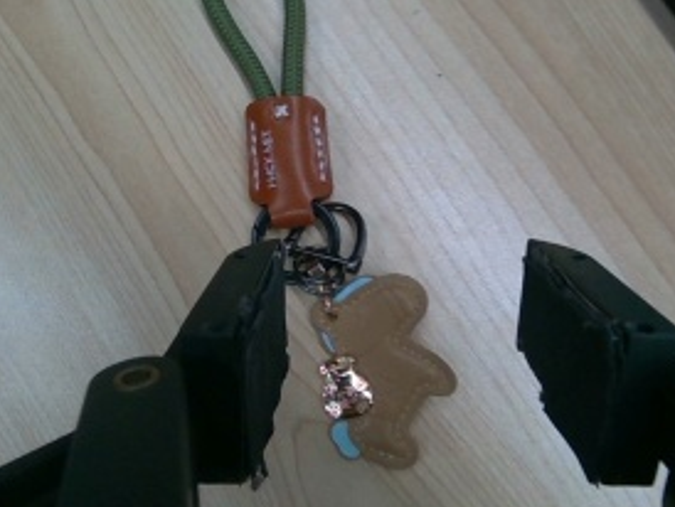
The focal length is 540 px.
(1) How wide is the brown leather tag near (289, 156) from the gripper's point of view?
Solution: 2.5 cm
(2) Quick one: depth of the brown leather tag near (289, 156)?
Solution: 16.2 cm
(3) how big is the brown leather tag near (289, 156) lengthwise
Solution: 4.0 cm
